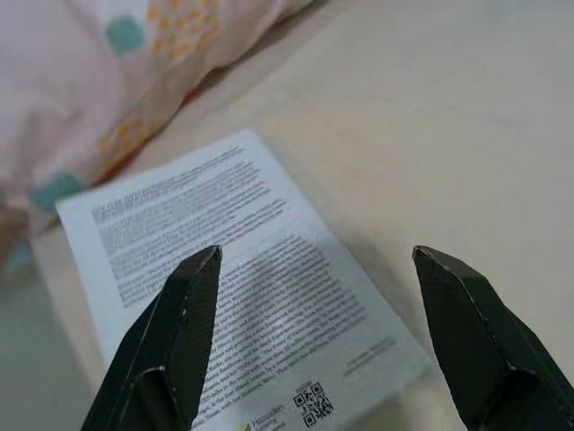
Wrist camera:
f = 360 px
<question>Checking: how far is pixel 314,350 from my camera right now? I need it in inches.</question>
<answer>Depth: 5.8 in.</answer>
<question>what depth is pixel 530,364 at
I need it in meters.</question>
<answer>0.065 m or so.</answer>
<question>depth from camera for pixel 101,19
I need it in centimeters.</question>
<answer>Somewhere near 23.5 cm.</answer>
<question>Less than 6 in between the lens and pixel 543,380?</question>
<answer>Yes</answer>
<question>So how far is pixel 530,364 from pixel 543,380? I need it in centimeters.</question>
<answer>About 0.3 cm, straight-line.</answer>
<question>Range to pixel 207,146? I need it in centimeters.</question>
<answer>Roughly 25.1 cm from the viewpoint.</answer>
